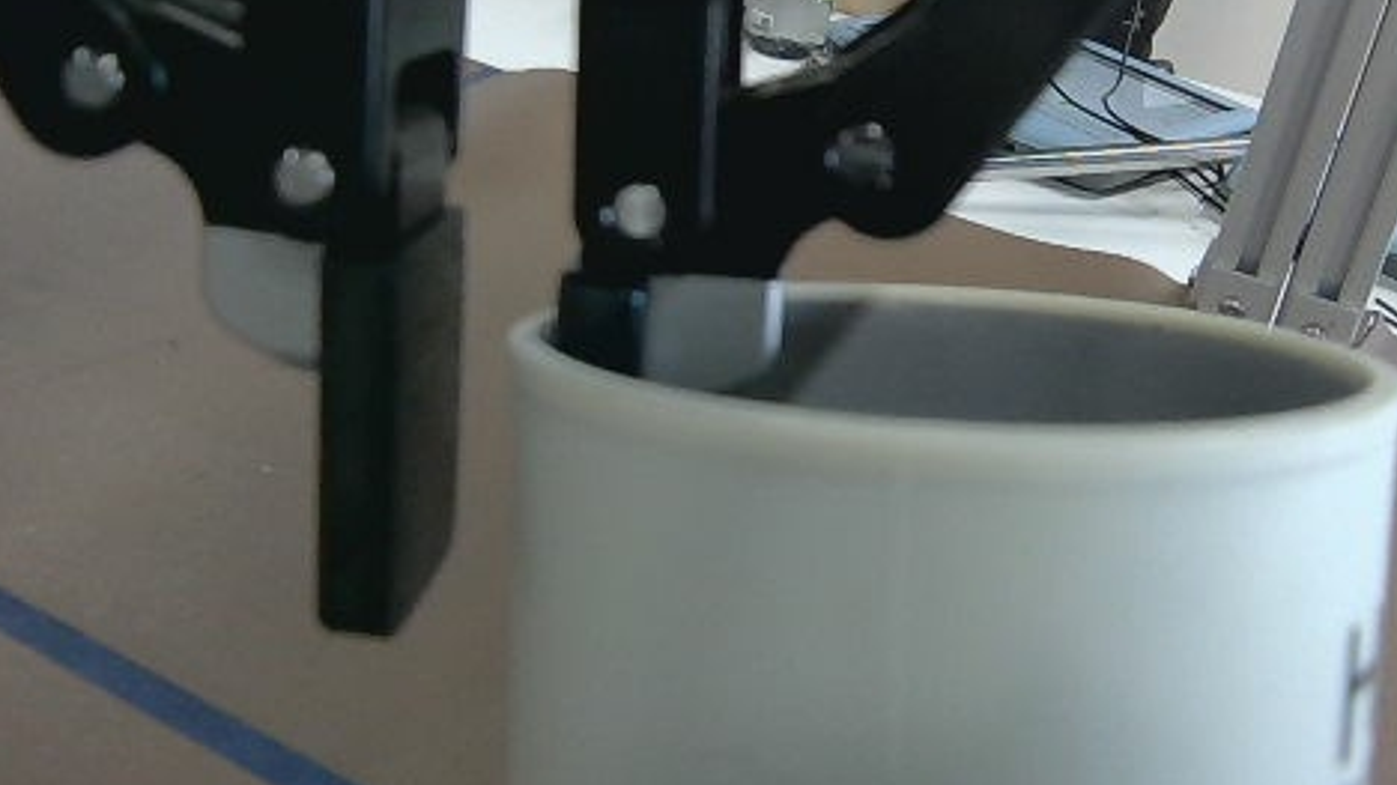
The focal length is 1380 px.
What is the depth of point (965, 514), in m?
0.096
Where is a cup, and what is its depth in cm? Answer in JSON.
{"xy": [965, 625], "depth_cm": 9.7}
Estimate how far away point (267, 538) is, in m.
0.373
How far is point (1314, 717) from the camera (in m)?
0.107
